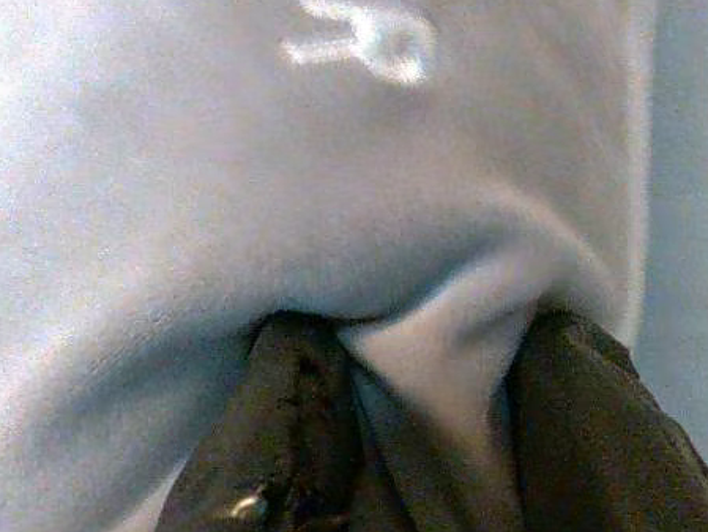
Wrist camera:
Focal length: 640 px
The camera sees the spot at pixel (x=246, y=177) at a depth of 86 mm.
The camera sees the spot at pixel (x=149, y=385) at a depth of 83 mm.
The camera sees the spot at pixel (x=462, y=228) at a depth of 83 mm.
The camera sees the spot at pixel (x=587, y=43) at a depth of 113 mm.
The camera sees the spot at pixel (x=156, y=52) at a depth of 99 mm.
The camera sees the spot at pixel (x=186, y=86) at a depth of 95 mm.
